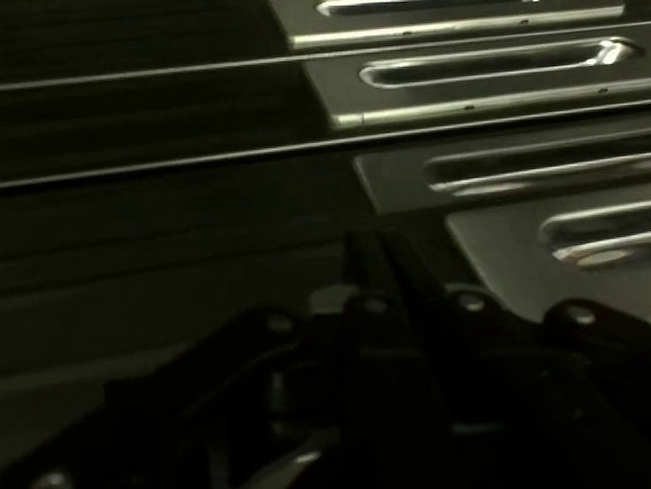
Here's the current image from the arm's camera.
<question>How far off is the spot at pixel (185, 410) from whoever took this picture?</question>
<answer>90 mm</answer>
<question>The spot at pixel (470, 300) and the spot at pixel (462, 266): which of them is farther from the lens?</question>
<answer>the spot at pixel (462, 266)</answer>
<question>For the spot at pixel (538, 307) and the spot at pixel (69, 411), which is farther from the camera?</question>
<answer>the spot at pixel (538, 307)</answer>
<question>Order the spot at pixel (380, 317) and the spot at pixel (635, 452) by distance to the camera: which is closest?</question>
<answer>the spot at pixel (635, 452)</answer>
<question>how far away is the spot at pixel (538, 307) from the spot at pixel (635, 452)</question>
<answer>113 mm</answer>
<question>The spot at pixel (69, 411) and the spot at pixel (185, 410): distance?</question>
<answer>81 mm</answer>
